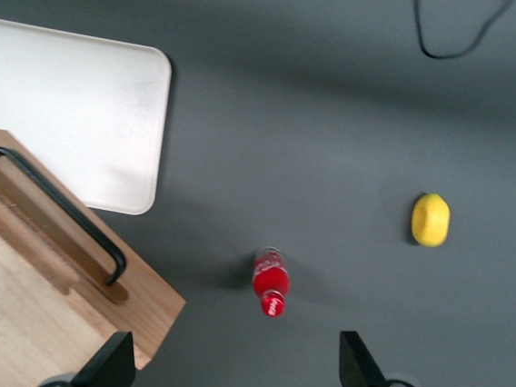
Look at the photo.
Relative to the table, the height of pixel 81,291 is 30 cm.
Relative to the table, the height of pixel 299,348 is 0 cm.
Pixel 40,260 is 30 cm above the table.
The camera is 59 cm above the table.
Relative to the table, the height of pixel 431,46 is 0 cm.
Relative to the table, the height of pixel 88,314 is 31 cm.
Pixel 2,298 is 27 cm above the table.
